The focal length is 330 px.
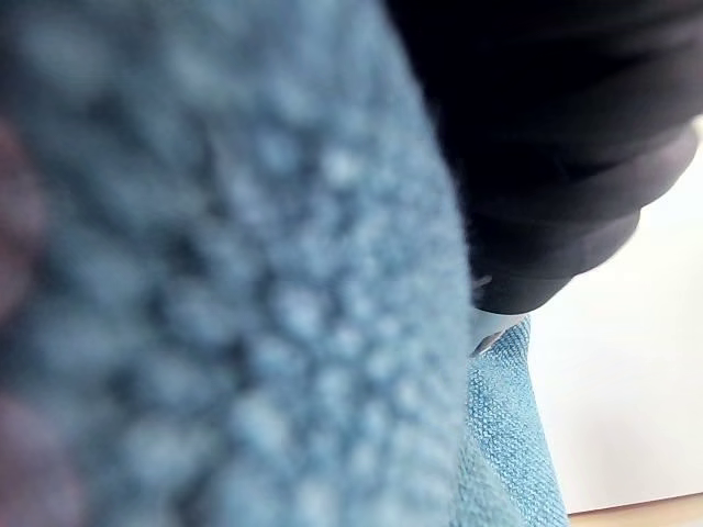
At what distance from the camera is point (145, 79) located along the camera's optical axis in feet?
0.133

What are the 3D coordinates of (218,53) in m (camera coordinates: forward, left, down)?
(0.044, 0.019, -0.029)

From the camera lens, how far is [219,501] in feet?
0.166

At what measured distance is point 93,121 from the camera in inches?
1.52

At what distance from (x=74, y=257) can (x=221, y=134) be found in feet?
0.079

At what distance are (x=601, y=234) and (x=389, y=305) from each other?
4.6cm

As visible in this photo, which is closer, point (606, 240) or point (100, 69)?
point (100, 69)

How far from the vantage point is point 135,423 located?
1.74 inches

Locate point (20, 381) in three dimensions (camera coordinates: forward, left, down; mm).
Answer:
(40, 41, 13)

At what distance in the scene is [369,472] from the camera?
6.3cm

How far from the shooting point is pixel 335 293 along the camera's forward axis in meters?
0.046

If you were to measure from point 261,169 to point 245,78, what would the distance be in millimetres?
12

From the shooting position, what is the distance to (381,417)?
68 mm

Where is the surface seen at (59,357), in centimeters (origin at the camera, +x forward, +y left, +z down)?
(4.2, 3.8, 1.0)

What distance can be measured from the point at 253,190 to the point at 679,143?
0.209 ft

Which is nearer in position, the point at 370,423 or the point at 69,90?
the point at 69,90

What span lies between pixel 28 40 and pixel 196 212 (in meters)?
0.024

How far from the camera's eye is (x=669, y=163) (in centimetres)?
5.0

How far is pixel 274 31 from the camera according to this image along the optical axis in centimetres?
4.8

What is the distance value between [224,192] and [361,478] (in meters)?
0.055
